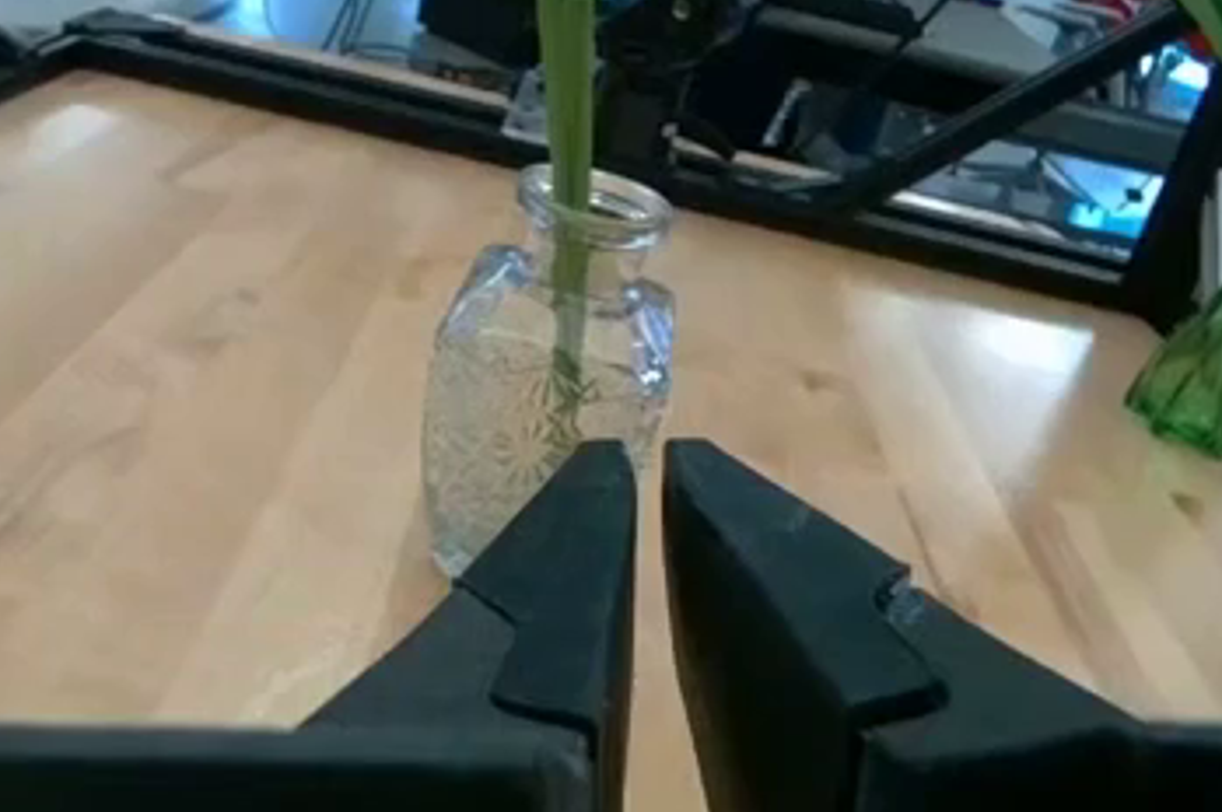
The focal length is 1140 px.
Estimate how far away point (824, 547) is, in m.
0.080
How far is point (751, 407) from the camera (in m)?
0.517
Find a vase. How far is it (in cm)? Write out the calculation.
Position in the image: (551, 351)
Endpoints: (433, 363), (666, 392)
Span in the image = sqrt((666 - 433)**2 + (392 - 363)**2) = 235 px
True span ~ 6.7 cm
Depth = focal length * true span / span in the image = 1140 * 6.7 / 235 = 32.5 cm
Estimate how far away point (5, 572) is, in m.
0.320
